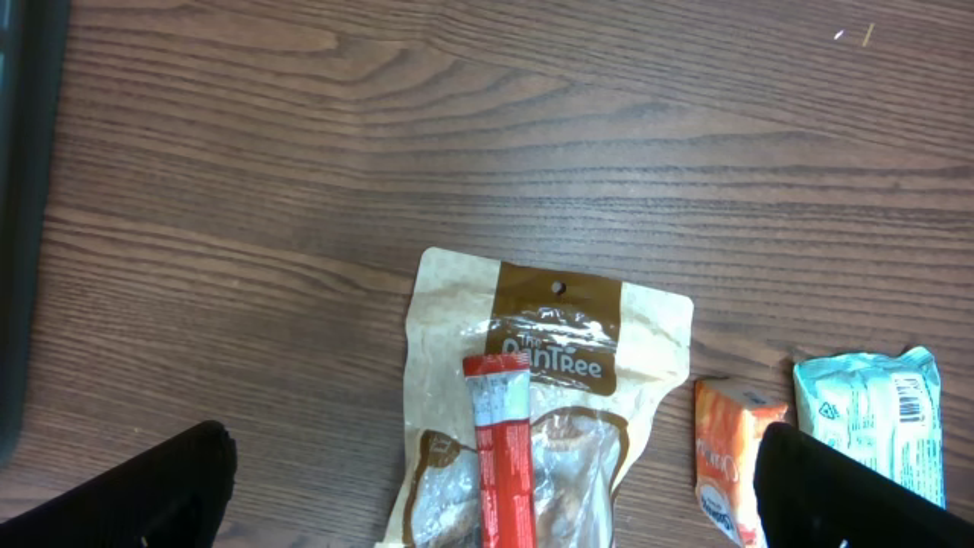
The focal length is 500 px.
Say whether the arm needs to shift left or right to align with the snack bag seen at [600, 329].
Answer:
Right, I think.
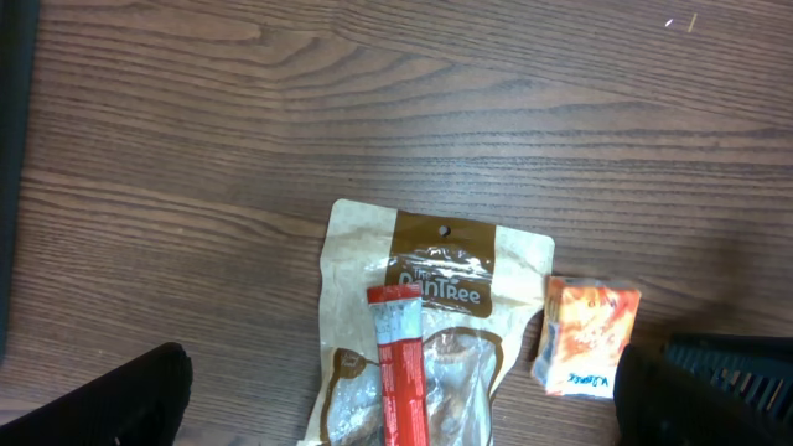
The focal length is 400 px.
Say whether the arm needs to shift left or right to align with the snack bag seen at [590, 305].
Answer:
Right, I think.
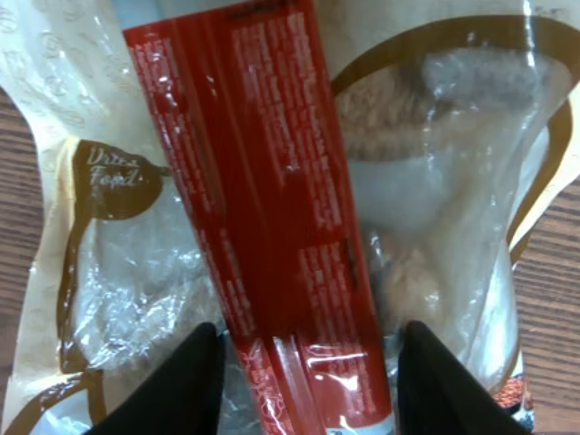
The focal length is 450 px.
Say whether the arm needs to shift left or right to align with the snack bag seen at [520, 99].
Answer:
Right, I think.
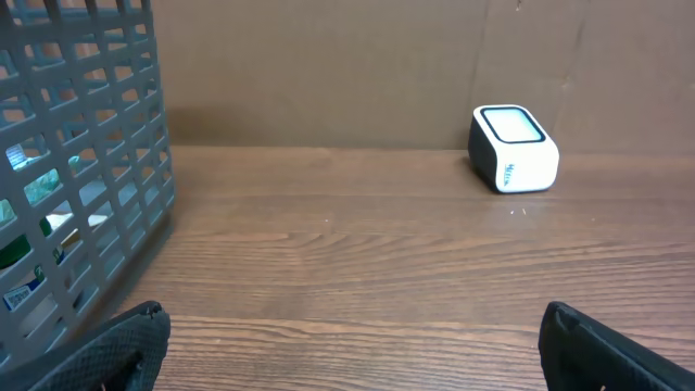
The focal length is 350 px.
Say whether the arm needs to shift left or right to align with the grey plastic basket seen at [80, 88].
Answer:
Left, I think.
